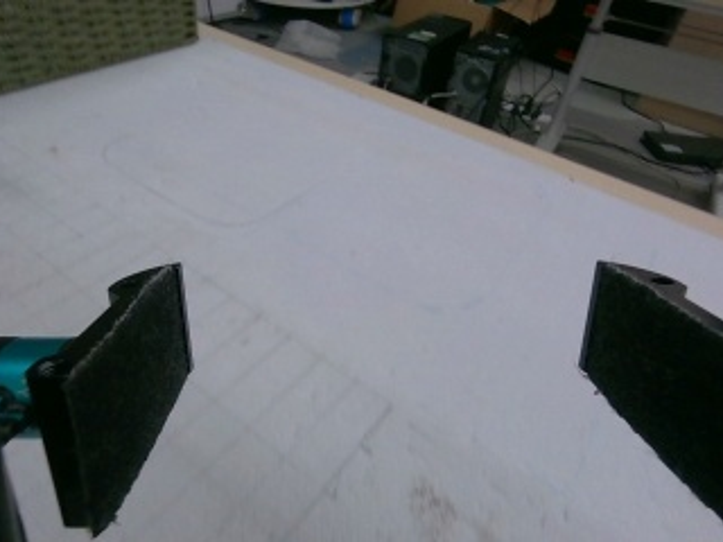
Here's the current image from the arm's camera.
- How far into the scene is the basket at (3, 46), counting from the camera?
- about 14.3 inches
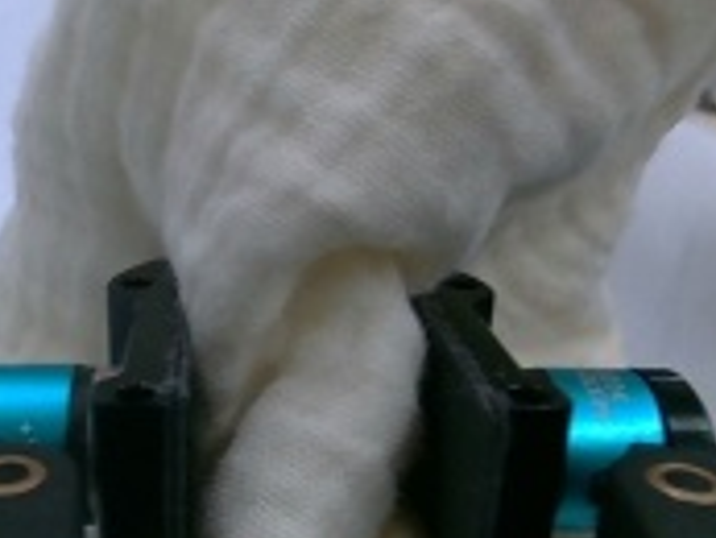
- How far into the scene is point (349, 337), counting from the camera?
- about 3.6 inches
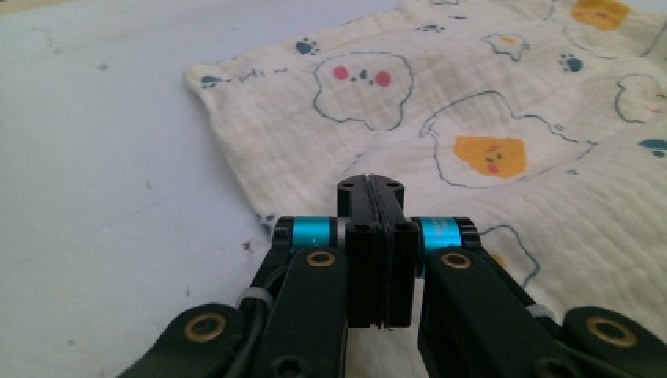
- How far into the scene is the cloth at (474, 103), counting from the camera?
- about 7.5 inches
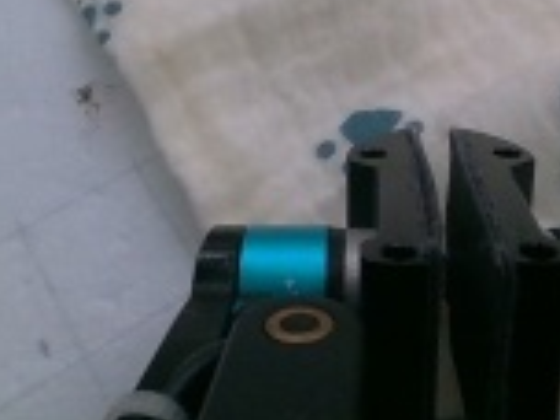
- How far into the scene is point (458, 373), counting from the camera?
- about 3.4 inches
